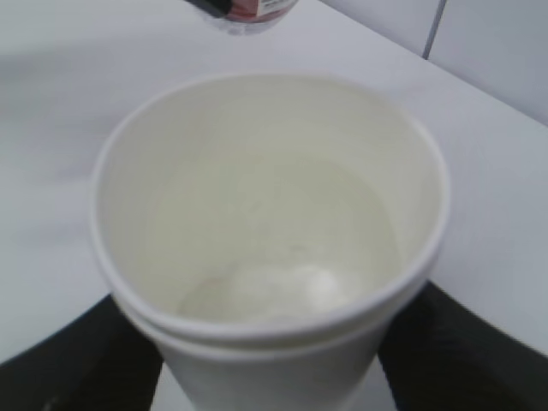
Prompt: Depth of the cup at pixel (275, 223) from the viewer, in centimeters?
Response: 13.5 cm

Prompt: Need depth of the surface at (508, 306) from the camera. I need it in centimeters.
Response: 21.7 cm

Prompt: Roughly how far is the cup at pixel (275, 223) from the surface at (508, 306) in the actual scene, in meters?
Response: 0.152 m

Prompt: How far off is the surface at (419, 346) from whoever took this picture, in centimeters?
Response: 8.8 cm

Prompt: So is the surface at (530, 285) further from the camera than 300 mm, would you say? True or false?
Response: False

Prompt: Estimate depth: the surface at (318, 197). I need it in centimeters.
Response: 12.7 cm

